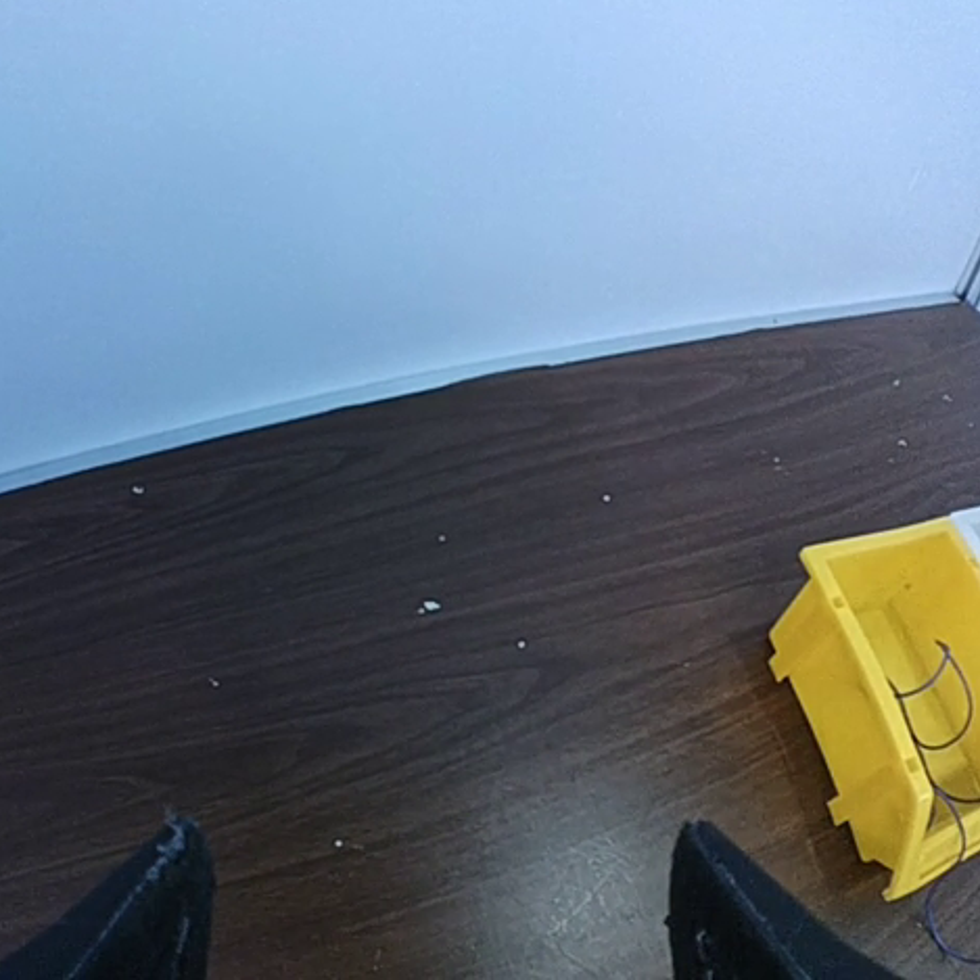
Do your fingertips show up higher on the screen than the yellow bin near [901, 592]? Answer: no
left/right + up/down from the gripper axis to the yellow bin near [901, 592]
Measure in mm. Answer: right by 292 millimetres, then down by 121 millimetres
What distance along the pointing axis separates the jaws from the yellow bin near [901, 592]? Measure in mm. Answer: 257 millimetres
